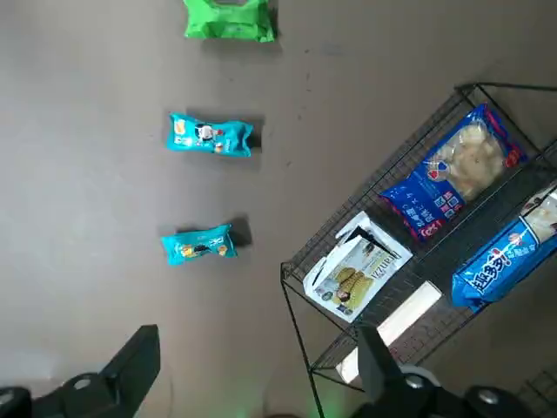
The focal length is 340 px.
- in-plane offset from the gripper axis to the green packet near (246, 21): left by 3.8 centimetres, up by 27.8 centimetres
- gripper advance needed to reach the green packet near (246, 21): 34.1 centimetres
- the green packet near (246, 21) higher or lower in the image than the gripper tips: higher
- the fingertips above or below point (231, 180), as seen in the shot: below
